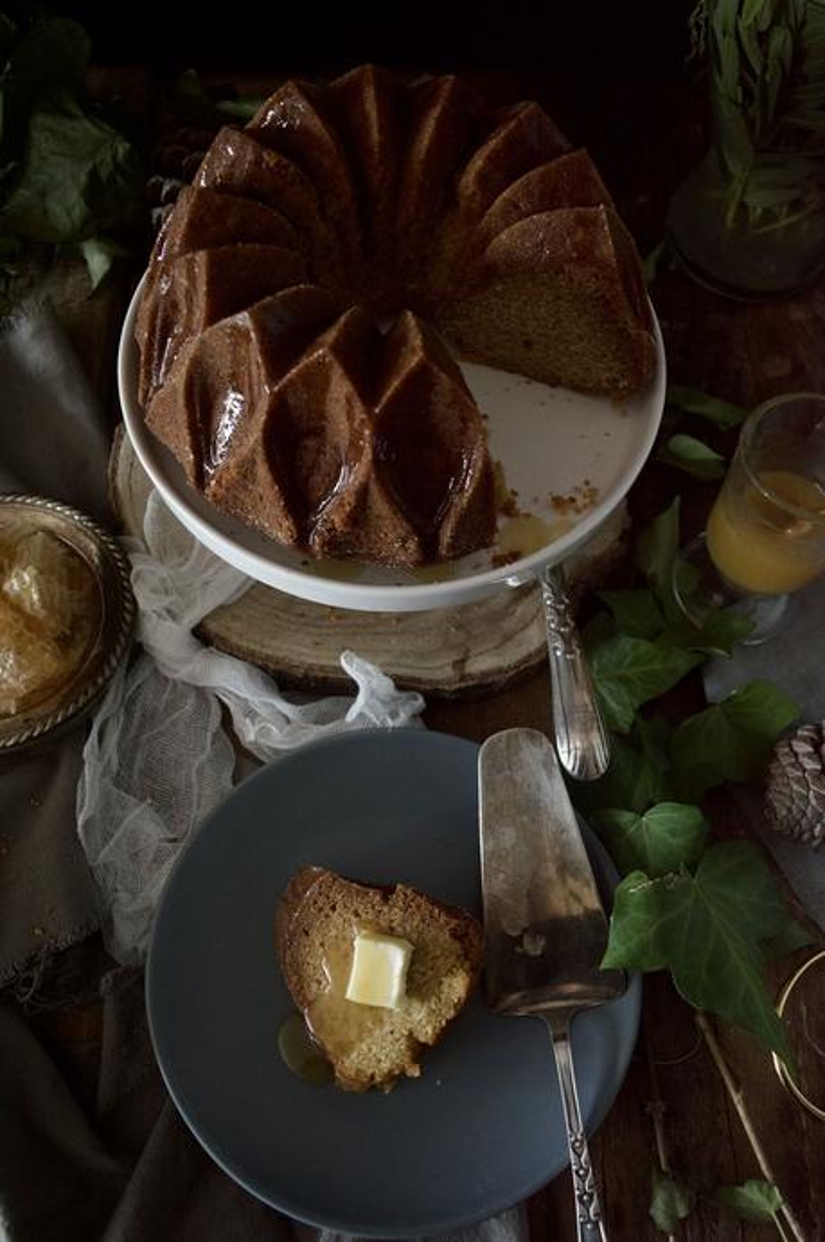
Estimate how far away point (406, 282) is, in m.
0.81
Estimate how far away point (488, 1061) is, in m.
0.77
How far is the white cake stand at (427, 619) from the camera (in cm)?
82.7
